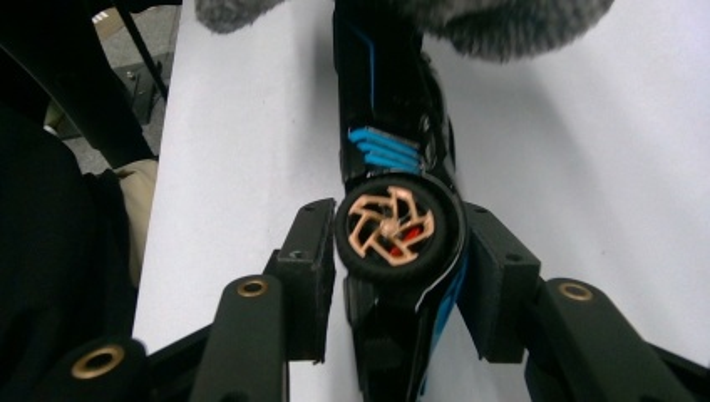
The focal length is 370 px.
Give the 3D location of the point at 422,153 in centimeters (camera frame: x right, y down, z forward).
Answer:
(1.6, -1.1, 8.6)

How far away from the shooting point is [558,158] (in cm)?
14.8

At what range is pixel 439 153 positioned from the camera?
0.086 metres

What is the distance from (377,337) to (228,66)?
0.181 metres

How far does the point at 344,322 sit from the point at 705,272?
0.120 m

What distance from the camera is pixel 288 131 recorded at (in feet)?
0.568

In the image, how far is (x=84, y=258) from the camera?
211mm

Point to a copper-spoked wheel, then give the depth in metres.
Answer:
(392, 226), 0.076 metres

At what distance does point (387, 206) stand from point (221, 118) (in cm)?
13.5

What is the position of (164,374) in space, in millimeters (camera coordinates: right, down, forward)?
(-31, 28, 58)

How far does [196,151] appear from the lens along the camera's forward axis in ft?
0.571

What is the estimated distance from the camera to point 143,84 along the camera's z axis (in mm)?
1246

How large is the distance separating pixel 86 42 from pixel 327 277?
0.425 m

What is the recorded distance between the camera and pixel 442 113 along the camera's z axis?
92 mm

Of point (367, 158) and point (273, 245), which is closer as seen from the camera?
point (367, 158)

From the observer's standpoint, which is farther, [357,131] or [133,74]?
[133,74]

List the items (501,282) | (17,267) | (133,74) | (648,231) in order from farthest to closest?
1. (133,74)
2. (17,267)
3. (648,231)
4. (501,282)

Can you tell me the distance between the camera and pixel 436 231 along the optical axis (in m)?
0.074
